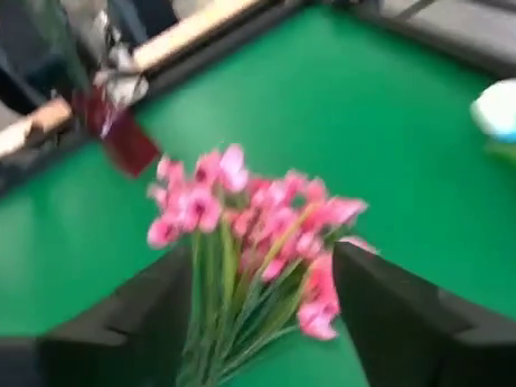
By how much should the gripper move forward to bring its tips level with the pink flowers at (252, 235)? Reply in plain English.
The gripper's remaining advance to be level with the pink flowers at (252, 235) is 0.163 m.
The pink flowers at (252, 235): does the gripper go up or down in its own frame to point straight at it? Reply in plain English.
To aim directly at the pink flowers at (252, 235), the end effector must shift, in its own frame, down.
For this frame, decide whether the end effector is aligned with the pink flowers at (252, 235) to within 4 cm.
no
